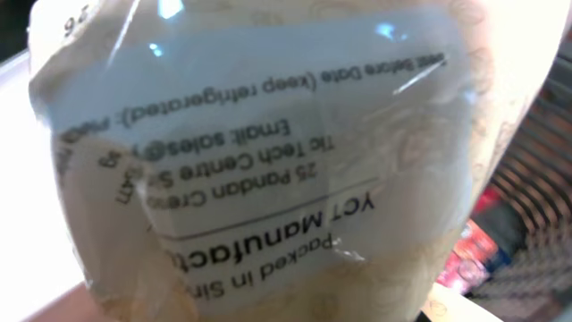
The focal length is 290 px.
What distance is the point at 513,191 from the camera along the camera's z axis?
1.273ft

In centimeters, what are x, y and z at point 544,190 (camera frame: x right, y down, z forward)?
(31.7, 3.7, 35.4)

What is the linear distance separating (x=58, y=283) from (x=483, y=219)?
2.530ft

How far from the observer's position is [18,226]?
1.479 feet

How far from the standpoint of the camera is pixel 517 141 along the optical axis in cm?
36.2

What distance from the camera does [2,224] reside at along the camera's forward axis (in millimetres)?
441

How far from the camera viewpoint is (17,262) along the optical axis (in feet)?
1.611

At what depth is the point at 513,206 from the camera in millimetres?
390

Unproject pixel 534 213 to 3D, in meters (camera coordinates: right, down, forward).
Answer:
(0.316, 0.067, 0.369)

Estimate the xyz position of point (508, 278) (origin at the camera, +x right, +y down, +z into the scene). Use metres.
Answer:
(0.243, 0.129, 0.314)

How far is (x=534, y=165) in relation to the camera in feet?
1.170

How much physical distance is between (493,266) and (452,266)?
4.7cm

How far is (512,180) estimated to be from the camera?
385mm

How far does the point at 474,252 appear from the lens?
0.376 metres
